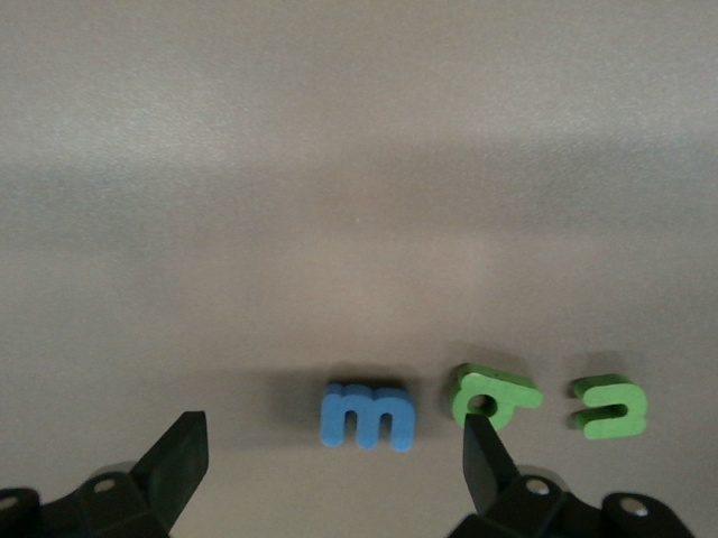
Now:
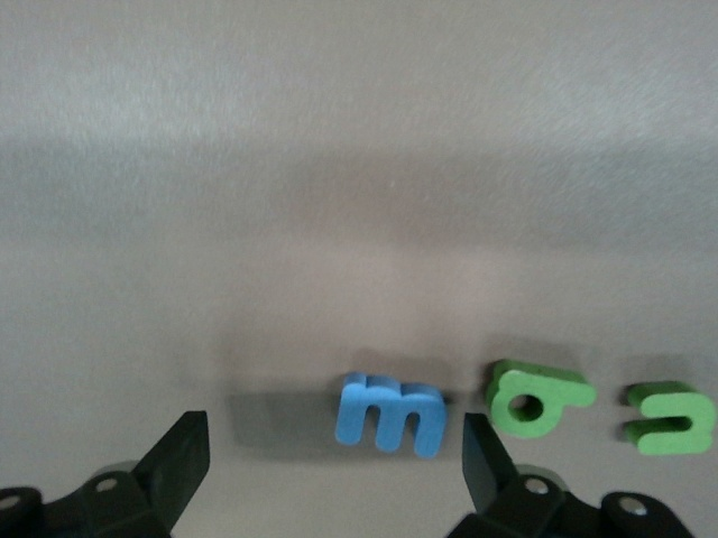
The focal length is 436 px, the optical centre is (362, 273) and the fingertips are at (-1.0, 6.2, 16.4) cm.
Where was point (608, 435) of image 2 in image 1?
[559, 424]
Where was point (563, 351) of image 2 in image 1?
[515, 354]
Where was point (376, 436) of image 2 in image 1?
[356, 436]
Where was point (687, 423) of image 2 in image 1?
[623, 409]
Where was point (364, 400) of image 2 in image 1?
[342, 407]
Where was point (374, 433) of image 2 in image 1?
[354, 434]
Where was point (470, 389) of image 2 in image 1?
[435, 390]
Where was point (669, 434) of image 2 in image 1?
[609, 420]
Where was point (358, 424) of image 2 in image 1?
[339, 428]
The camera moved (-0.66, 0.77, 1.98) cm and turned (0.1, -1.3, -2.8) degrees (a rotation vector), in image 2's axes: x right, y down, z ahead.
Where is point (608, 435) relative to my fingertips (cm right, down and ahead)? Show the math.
Match in image 1: (559, 424)
Lens distortion: small
Corrected for the turn = (559, 424) rotated by (-0.1, 1.3, 2.8) degrees = (563, 436)
Disparity in x = 563 - 608 = -45 px
Pixels from centre = 563 - 362 = 201 px
Depth = (focal length * move right - pixels from centre * move ahead) / disparity = (436 * (-0.66) - 201 * 1.98) / (-45) = (-287.76 - 397.98) / (-45) = -685.74 / (-45) = 15.2 cm
Right of the camera = (x - centre x) * depth / focal length = (608 - 362) * 15.2 / 436 = 8.6 cm
Down from the camera = (y - centre y) * depth / focal length = (435 - 273) * 15.2 / 436 = 5.6 cm
Offset = (right, down, depth) - fingertips = (8.6, 5.6, 15.2) - (-1.0, 6.2, 16.4) = (9.6, -0.6, -1.2) cm
Is that point where the fingertips would close? no
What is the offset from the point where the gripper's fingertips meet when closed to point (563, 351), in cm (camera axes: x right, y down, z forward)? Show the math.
Match in image 1: (515, 354)
Lens distortion: small
Corrected for the turn = (515, 354) rotated by (-0.1, 1.3, 2.8) degrees = (522, 363)
Disparity in x = 522 - 563 = -41 px
Pixels from centre = 522 - 362 = 160 px
Depth = (focal length * move right - pixels from centre * move ahead) / disparity = (436 * (-0.66) - 160 * 1.98) / (-41) = (-287.76 - 316.8) / (-41) = -604.56 / (-41) = 14.7 cm
Right of the camera = (x - centre x) * depth / focal length = (563 - 362) * 14.7 / 436 = 6.8 cm
Down from the camera = (y - centre y) * depth / focal length = (351 - 273) * 14.7 / 436 = 2.6 cm
Offset = (right, down, depth) - fingertips = (6.8, 2.6, 14.7) - (-1.0, 6.2, 16.4) = (7.8, -3.6, -1.7) cm
Is that point where the fingertips would close? no
